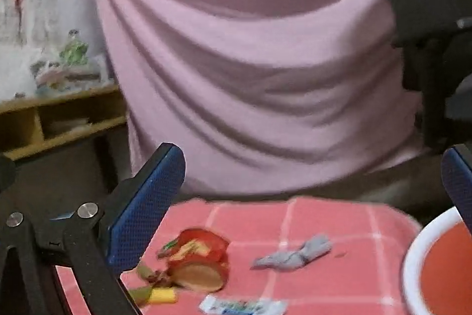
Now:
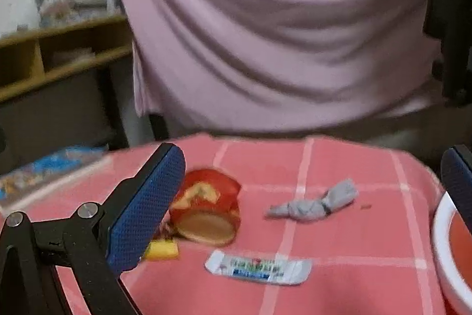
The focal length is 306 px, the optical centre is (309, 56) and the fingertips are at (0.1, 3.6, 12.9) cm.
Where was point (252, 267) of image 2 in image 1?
[239, 307]
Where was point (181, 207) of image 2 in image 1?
[177, 258]
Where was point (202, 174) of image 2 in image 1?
[195, 233]
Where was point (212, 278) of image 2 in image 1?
out of view
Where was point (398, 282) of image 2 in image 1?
out of view
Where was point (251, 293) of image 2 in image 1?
out of view
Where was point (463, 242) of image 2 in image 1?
[434, 278]
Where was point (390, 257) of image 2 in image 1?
[361, 295]
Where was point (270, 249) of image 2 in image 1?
[255, 293]
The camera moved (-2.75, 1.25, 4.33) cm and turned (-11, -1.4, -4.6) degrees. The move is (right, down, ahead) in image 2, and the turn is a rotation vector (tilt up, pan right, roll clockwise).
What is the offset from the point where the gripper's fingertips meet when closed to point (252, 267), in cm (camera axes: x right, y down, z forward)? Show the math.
Match in image 1: (239, 307)
Lens distortion: too large to triangulate
Estimated depth ≈ 18.2 cm
Right of the camera ≈ -4.2 cm
Down from the camera ≈ 15.4 cm
Offset = (right, down, depth) - fingertips = (-4.2, 15.4, 18.2) - (0.1, 3.6, 12.9) = (-4.3, 11.8, 5.3) cm
Between the fingers? no
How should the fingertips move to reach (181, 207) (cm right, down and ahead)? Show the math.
Match in image 1: (177, 258)
Lens distortion: too large to triangulate
Estimated depth ≈ 20.8 cm
Right of the camera ≈ -10.2 cm
Down from the camera ≈ 12.1 cm
Offset = (right, down, depth) - fingertips = (-10.2, 12.1, 20.8) - (0.1, 3.6, 12.9) = (-10.3, 8.5, 7.9) cm
Between the fingers? no
